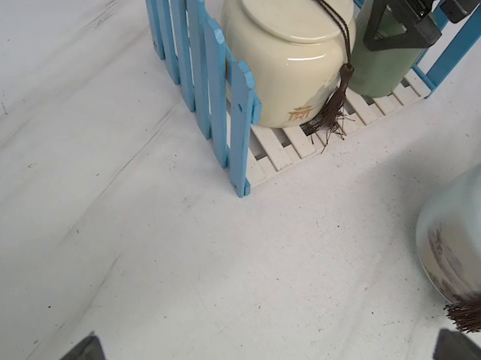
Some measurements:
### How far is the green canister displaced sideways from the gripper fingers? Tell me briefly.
0.129 m right or so.

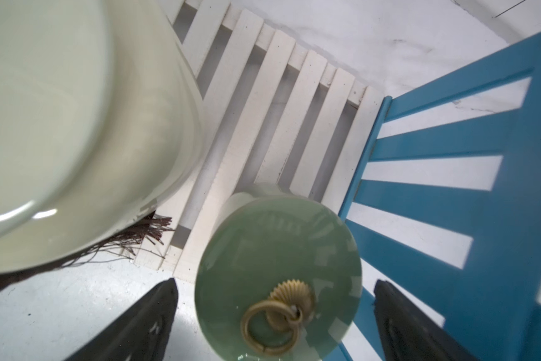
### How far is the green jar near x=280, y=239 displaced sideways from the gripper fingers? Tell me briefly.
0.001 m right or so.

